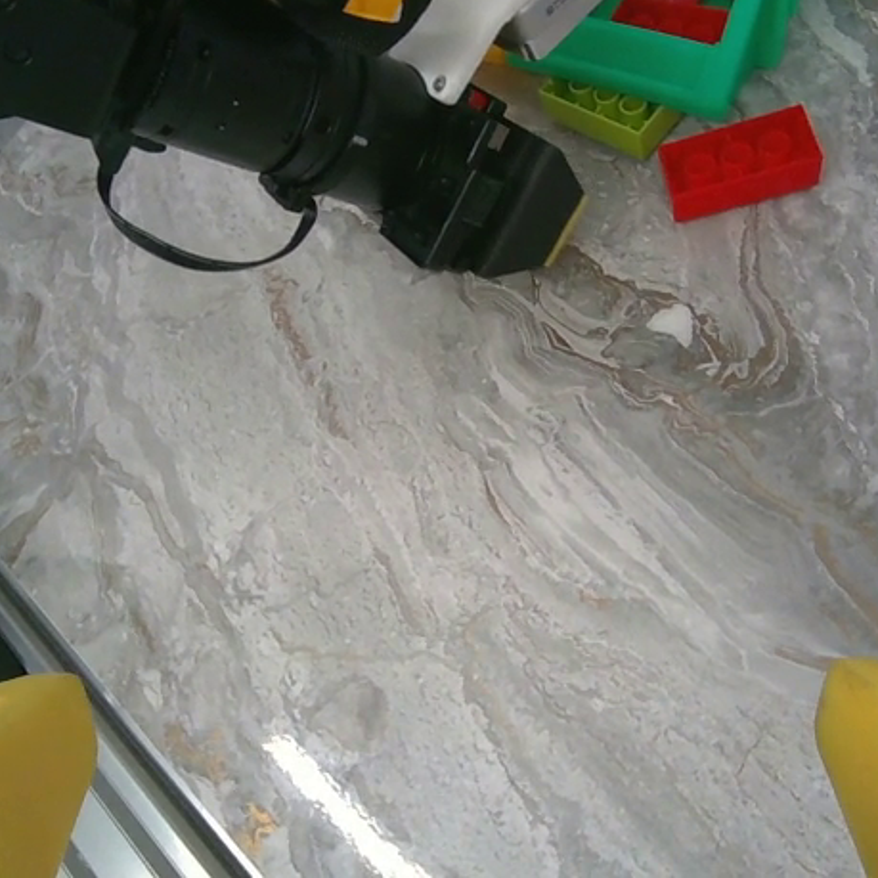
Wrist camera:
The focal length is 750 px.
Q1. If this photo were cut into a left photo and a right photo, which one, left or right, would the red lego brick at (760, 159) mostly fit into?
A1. right

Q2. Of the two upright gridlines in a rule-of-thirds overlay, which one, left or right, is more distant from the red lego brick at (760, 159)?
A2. left

